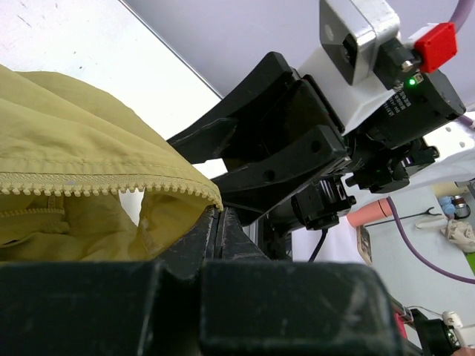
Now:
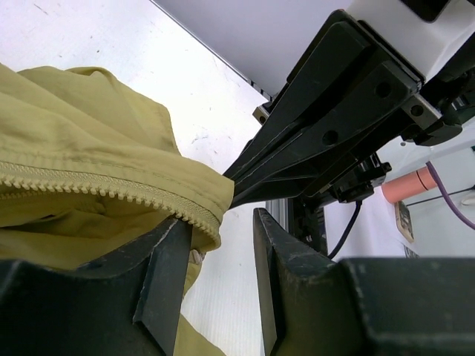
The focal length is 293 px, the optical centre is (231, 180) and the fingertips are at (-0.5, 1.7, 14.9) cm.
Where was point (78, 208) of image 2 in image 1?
[42, 230]
